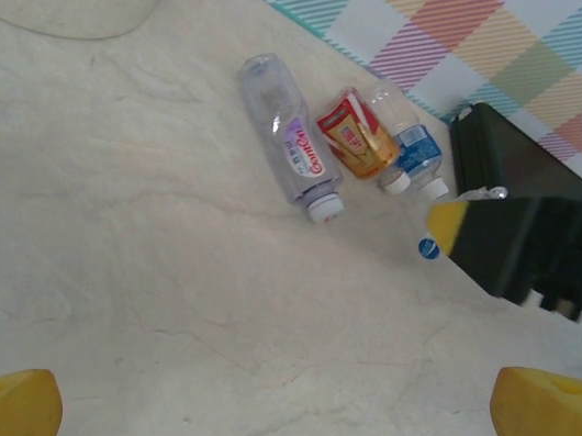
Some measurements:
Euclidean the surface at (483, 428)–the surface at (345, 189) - 11.4 inches
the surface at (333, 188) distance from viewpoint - 16.2 inches
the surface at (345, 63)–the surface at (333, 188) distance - 11.9 inches
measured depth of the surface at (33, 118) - 12.5 inches
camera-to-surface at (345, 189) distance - 19.5 inches
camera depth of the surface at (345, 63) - 25.0 inches
